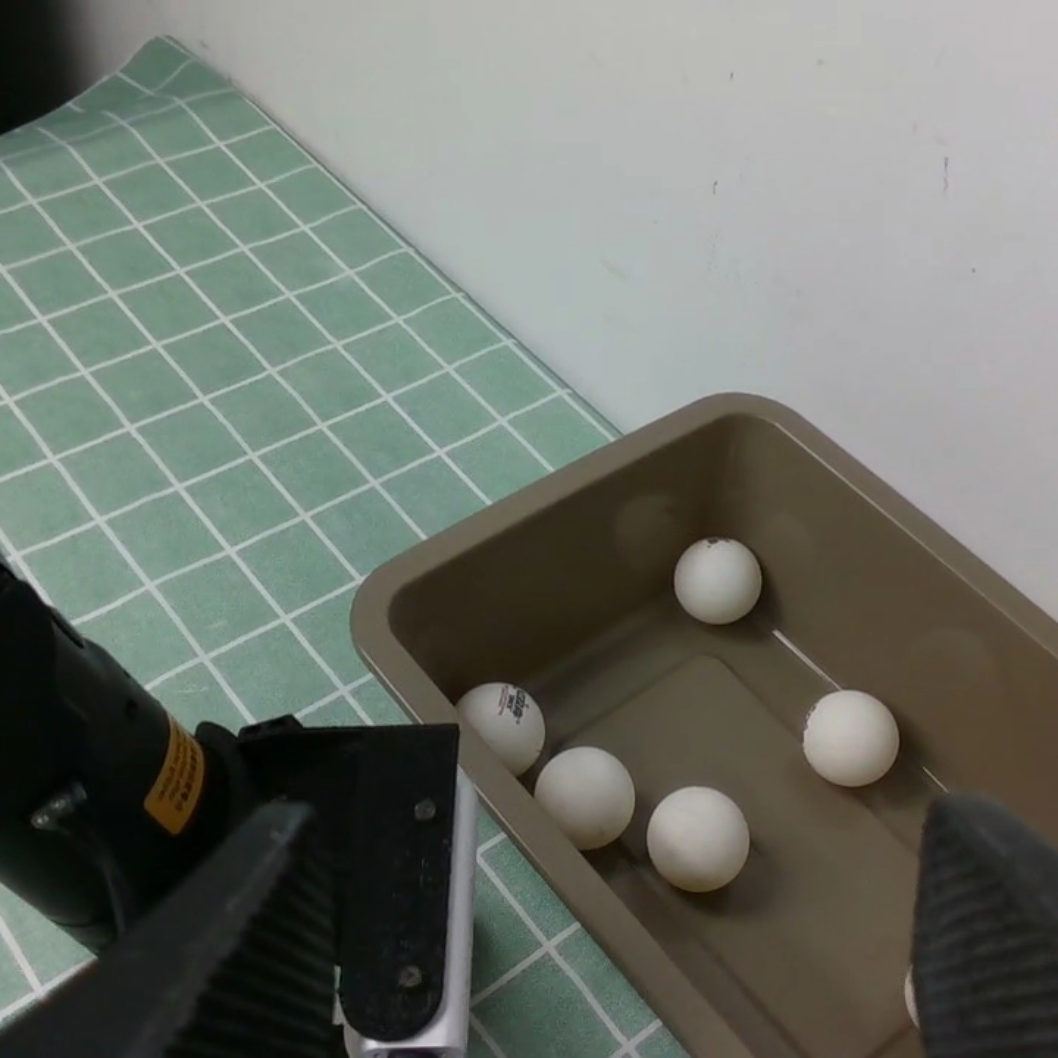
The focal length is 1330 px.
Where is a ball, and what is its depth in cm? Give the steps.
Location: (695, 828)
Edges: (697, 786), (697, 891)
Span in the image = 891 - 786 = 105 px
Actual span ≈ 4.1 cm
Depth = focal length * actual span / span in the image = 1330 * 4.1 / 105 = 51.9 cm
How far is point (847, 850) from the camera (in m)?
0.564
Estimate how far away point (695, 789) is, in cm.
54.7
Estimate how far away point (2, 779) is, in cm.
31.5
